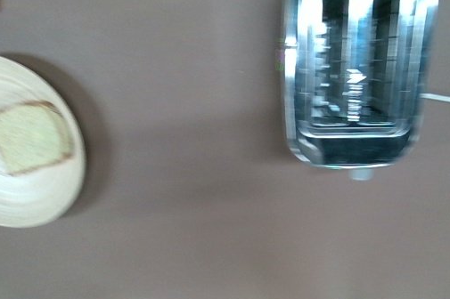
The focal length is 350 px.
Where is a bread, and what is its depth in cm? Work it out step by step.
Pixel: (30, 134)
Opposite edges: (19, 103), (39, 167)
Size in the image = sqrt((39 - 19)**2 + (167 - 103)**2) = 67 px
Actual size ~ 11.1 cm
Distance = focal length * actual size / size in the image = 350 * 11.1 / 67 = 58.0 cm
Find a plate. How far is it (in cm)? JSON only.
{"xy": [28, 199], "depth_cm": 63.0}
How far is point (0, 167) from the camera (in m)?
0.61
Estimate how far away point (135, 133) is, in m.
0.60
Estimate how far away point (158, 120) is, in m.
0.59
